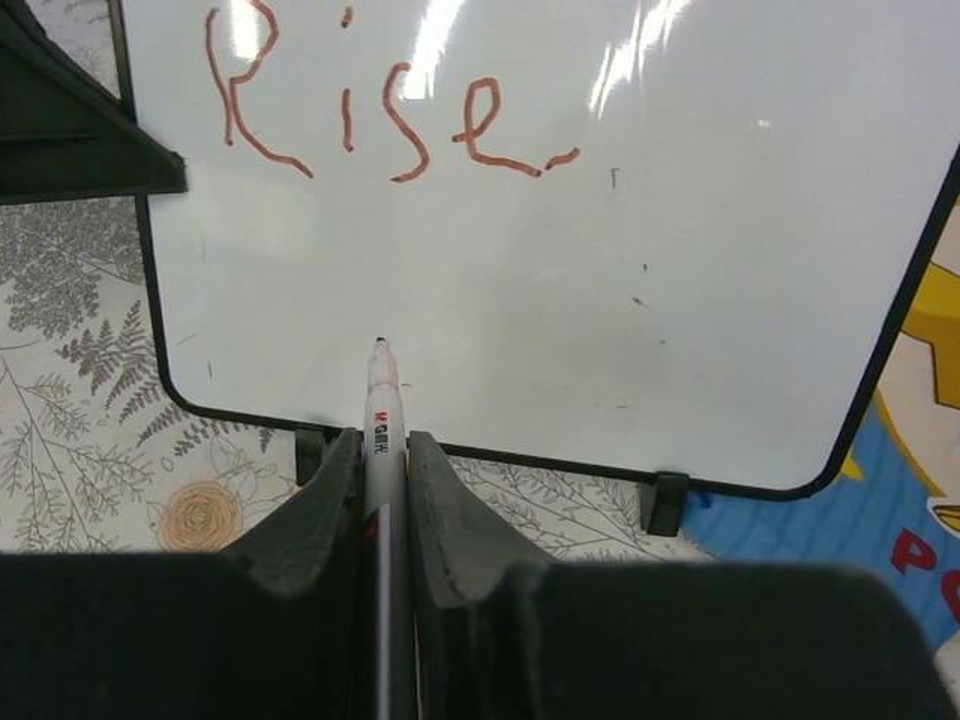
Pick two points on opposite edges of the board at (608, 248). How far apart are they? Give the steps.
Physical span ≈ 29.3 cm
Endpoints: (147, 248), (929, 248)
Apparent span = 929 − 147 = 782 px
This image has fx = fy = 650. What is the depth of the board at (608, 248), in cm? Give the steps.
Distance = focal length × physical span ÷ apparent span = 650 × 29.3 ÷ 782 = 24.4 cm
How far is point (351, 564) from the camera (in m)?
0.098
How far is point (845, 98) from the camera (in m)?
0.202
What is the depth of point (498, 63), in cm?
22.0
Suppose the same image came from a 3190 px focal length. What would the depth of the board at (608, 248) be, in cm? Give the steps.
Distance = focal length × physical span ÷ apparent span = 3190 × 29.3 ÷ 782 = 119.5 cm
